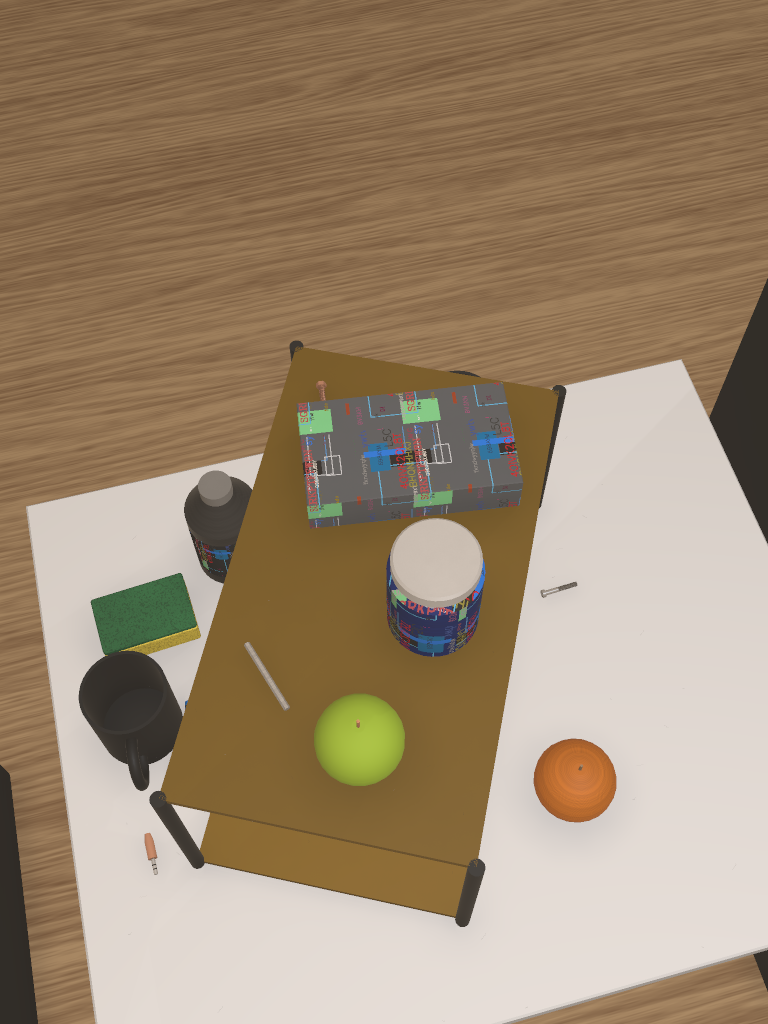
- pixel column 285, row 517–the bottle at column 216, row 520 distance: 13 cm.
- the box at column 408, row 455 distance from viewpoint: 96 cm.
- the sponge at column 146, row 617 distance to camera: 112 cm.
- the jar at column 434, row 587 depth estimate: 84 cm.
